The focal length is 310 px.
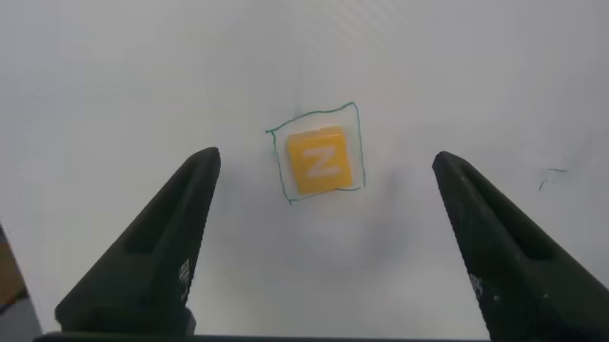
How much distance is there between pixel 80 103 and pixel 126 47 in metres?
0.04

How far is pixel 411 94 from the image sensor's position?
16.5 centimetres

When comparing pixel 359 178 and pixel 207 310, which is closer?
pixel 359 178

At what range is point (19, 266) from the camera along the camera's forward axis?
197 mm

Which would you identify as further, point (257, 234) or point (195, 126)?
point (257, 234)

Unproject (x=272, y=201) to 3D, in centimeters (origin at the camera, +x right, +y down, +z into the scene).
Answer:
(-1.8, 1.6, 18.5)

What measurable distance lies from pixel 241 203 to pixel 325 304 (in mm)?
97

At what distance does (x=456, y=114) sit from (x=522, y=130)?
42 mm

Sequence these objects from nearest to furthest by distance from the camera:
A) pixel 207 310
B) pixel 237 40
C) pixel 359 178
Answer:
1. pixel 237 40
2. pixel 359 178
3. pixel 207 310

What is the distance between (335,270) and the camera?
0.21 meters

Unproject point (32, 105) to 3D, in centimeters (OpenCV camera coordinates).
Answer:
(-14.0, -3.6, 15.9)

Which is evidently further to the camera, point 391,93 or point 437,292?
point 437,292

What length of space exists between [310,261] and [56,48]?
18.1 cm

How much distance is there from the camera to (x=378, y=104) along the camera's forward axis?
16.6 centimetres

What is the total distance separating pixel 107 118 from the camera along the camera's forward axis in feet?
0.53

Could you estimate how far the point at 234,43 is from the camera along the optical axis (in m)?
0.15

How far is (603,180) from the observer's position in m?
0.19

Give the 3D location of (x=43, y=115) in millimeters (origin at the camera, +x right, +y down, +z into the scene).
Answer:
(-136, -31, 161)

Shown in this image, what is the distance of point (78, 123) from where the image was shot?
0.535 feet

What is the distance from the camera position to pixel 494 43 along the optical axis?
156 millimetres

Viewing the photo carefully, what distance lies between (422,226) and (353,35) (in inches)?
4.80

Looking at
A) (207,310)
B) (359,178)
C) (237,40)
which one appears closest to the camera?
(237,40)

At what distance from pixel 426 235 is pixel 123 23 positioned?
20.7 centimetres
